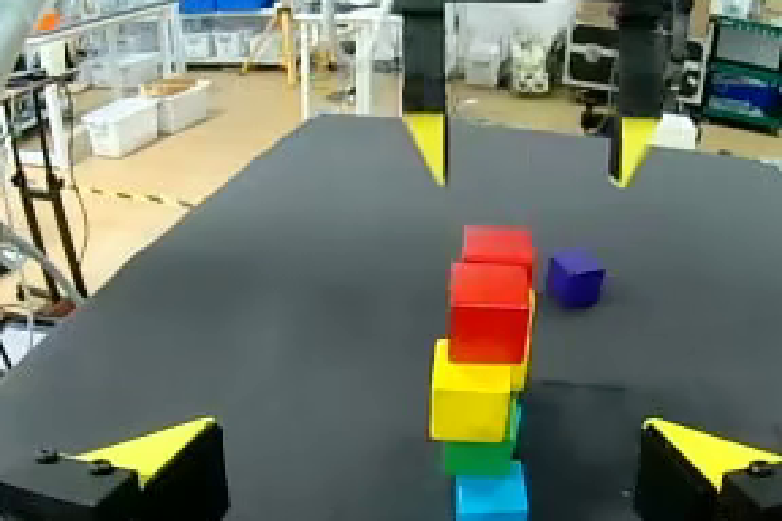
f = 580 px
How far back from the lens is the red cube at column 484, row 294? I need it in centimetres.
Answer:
About 21.6 centimetres
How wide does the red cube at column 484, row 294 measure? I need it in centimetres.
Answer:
About 2.9 centimetres
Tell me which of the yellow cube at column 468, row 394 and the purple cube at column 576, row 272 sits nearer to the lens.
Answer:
The yellow cube
